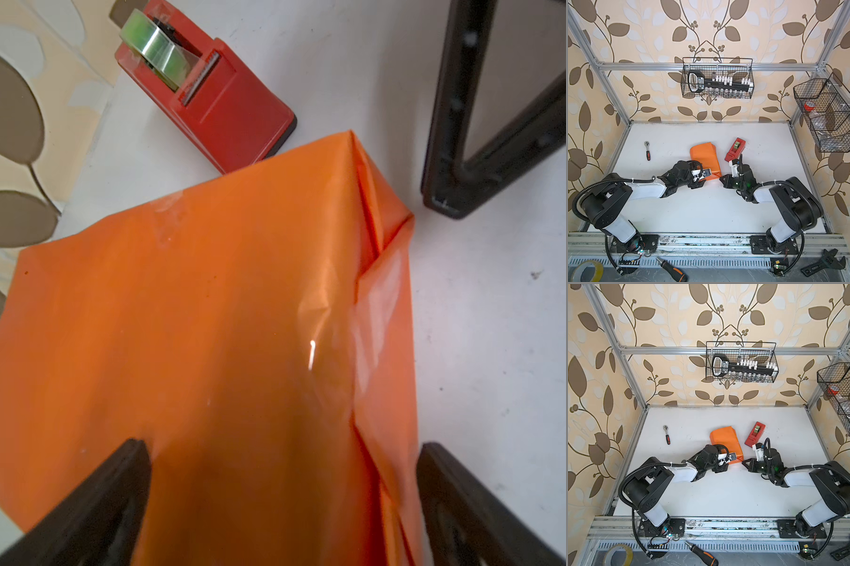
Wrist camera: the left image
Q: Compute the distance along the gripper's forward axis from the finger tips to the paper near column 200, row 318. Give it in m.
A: ~0.026 meters
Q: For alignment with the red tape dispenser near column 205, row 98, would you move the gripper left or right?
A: left
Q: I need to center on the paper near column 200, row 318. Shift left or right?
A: left
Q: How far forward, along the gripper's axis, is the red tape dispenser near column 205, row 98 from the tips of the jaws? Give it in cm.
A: ~14.2 centimeters
